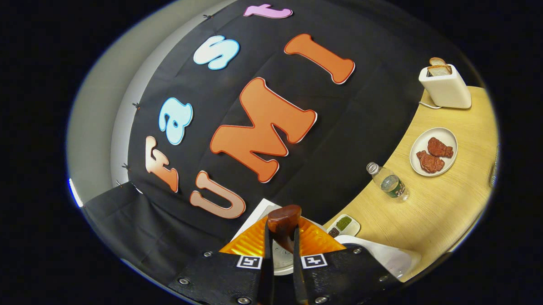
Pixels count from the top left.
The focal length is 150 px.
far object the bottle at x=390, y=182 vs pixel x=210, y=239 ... Pixel x=210, y=239.
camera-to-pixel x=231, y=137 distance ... 55.1 cm.
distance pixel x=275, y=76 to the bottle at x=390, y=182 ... 54.6 cm.
